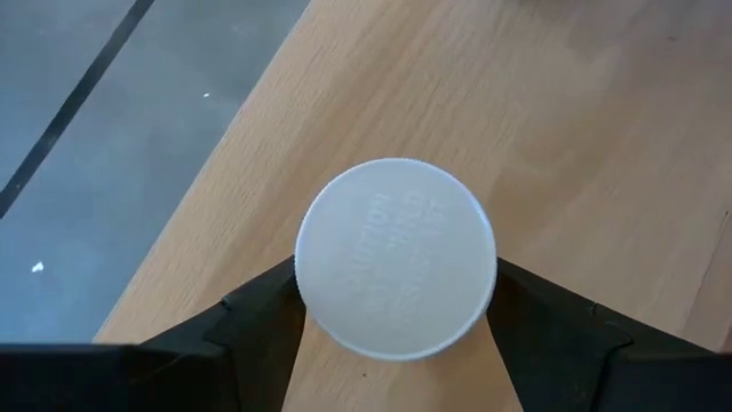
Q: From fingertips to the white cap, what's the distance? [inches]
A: 1.3 inches
